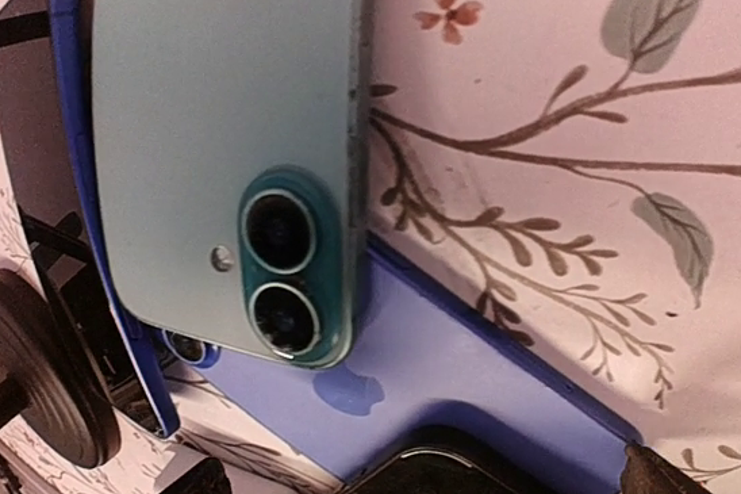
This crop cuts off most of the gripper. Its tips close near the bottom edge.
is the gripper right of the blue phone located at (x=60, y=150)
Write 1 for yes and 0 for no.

1

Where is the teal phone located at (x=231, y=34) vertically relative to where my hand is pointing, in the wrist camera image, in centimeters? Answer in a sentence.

In the end effector frame, the vertical misalignment between the approach axis and the teal phone located at (x=231, y=34) is 9.1 centimeters up.

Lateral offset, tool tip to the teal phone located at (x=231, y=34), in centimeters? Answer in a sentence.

The off-center distance of the teal phone located at (x=231, y=34) from the gripper centerline is 3.6 centimeters left.

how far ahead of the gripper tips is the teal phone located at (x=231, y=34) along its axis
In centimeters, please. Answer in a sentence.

Ignoring sideways offset, the teal phone located at (x=231, y=34) is ahead of the fingertips along the tool axis by 2.1 centimeters.

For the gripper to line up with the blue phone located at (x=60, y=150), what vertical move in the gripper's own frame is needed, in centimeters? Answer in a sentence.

Seen from the wrist camera, the blue phone located at (x=60, y=150) sits off the gripper axis vertically, at 7.1 centimeters up.

